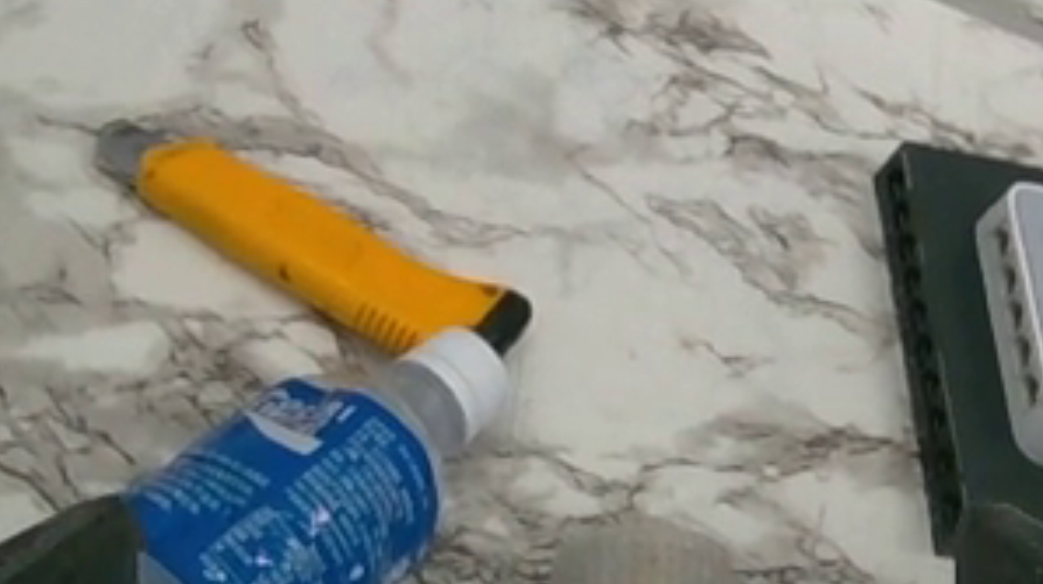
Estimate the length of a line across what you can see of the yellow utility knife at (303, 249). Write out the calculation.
Physical size ≈ 14.2 cm
Endpoints: (99, 150), (505, 348)
Size in the image = √((505 - 99)² + (348 - 150)²) = 452 px
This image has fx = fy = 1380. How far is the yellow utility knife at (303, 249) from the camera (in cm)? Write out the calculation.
Distance from the camera = focal length × physical size / size in the image = 1380 × 14.2 / 452 = 43.4 cm
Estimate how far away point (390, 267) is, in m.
0.42
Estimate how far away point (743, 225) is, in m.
0.51
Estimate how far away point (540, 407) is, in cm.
44.2
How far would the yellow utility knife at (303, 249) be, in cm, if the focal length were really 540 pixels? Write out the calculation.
Distance from the camera = focal length × physical size / size in the image = 540 × 14.2 / 452 = 17.0 cm
